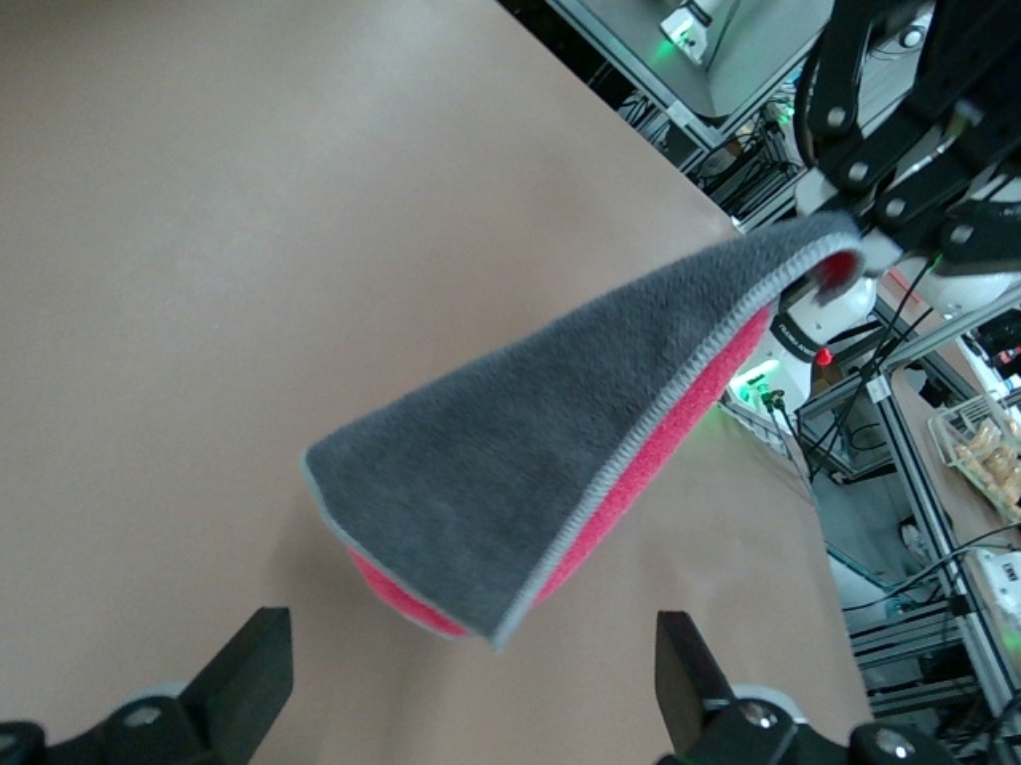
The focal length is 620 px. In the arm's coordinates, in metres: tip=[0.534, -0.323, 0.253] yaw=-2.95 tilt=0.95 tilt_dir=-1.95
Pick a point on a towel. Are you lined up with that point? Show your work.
Towel: pixel (469, 494)
Where the gripper would land if lowered straight down: (210, 746)
Error right in the image ≈ 0.041 m
Error up in the image ≈ 0.082 m
Image right, in the arm's axes = (cos(yaw), sin(yaw)) = (cos(-2.95), sin(-2.95)) = (-0.982, -0.190)
Image up, in the arm's axes = (-sin(yaw), cos(yaw)) = (0.190, -0.982)
Move = error right × image right + error up × image up = 0.041 × (-0.982, -0.190) + 0.082 × (0.190, -0.982) = (-0.025, -0.088) m
Goal = tip + move = (0.534, -0.323) + (-0.025, -0.088) = (0.509, -0.411) m
Length of the move = √((-0.025)² + (-0.088)²) = 0.091 m
Lined up (within 0.02 m)? 0.091 ≥ 0.02, so no
